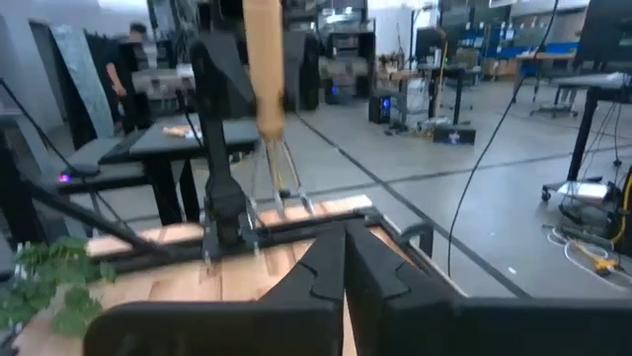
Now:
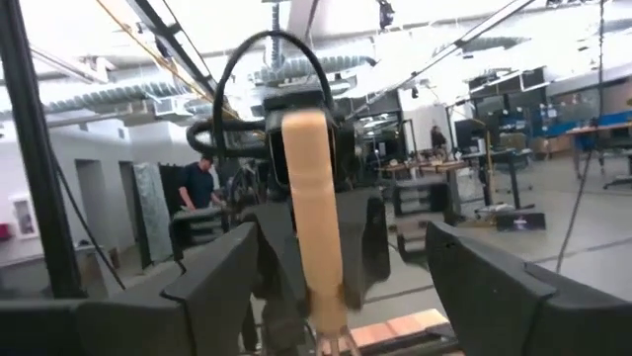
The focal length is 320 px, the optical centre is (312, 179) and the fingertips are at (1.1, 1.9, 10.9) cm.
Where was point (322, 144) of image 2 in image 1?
out of view
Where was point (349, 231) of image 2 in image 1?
[289, 60]
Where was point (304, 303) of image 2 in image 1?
[253, 105]
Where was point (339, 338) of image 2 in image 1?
[276, 141]
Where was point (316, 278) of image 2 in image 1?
[262, 82]
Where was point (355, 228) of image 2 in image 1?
[295, 59]
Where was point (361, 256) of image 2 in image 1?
[298, 84]
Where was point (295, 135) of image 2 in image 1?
out of view
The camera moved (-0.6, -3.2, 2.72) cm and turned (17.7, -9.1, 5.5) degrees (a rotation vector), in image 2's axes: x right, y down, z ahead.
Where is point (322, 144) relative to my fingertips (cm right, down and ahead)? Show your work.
Same point in image 1: out of view, so can't triangulate
Estimated depth ≈ 11.3 cm
Right of the camera = (x - centre x) * depth / focal length = (322 - 312) * 11.3 / 320 = 0.4 cm
Down from the camera = (y - centre y) * depth / focal length = (144 - 179) * 11.3 / 320 = -1.2 cm
From the fingertips = (right, down, depth) - fingertips = (0.4, -1.2, 11.3) - (1.1, 1.9, 10.9) = (-0.7, -3.1, 0.4) cm
Between the fingers? no
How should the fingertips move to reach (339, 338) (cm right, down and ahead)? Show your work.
Same point in image 1: (276, 141)
Lens distortion: small
Without the rotation = (276, 141) rotated by (-17.7, 9.1, -5.5) degrees = (329, 242)
Parallax in y = 242 - 338 = -96 px
Pixels from centre = 242 - 179 = 63 px
Depth = (focal length * move down - pixels from centre * move ahead) / parallax = (320 * (-3.2) - 63 * 2.72) / (-96) = (-1024 - 171.36) / (-96) = -1195.36 / (-96) = 12.5 cm
Right of the camera = (x - centre x) * depth / focal length = (339 - 312) * 12.5 / 320 = 1.1 cm
Down from the camera = (y - centre y) * depth / focal length = (338 - 179) * 12.5 / 320 = 6.2 cm
From the fingertips = (right, down, depth) - fingertips = (1.1, 6.2, 12.5) - (1.1, 1.9, 10.9) = (0.0, 4.3, 1.6) cm
Between the fingers? no
